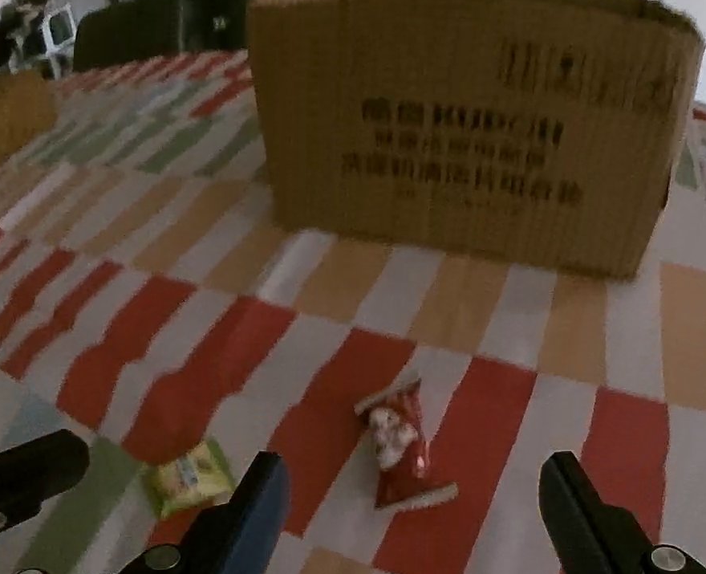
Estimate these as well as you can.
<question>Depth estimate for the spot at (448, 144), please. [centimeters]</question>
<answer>Maybe 24.7 cm.</answer>
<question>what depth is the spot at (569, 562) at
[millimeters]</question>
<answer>It's 82 mm away.</answer>
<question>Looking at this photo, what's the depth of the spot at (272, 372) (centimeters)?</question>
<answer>Depth: 25.2 cm.</answer>
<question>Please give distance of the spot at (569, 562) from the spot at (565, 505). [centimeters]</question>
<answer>approx 1.3 cm</answer>
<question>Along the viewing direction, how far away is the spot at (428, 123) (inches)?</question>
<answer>That's 9.5 in.</answer>
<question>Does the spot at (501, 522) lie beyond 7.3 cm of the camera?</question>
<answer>yes</answer>
